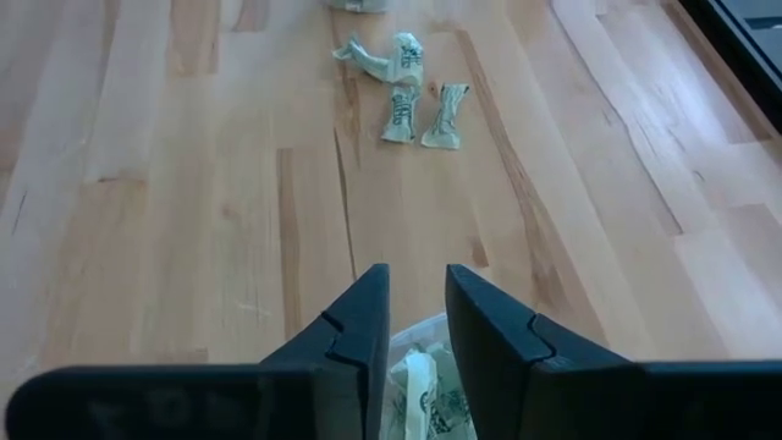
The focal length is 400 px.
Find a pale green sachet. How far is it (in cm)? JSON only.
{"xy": [441, 136], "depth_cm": 29.8}
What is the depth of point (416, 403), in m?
0.170
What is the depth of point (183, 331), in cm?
22.9
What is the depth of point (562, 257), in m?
0.263
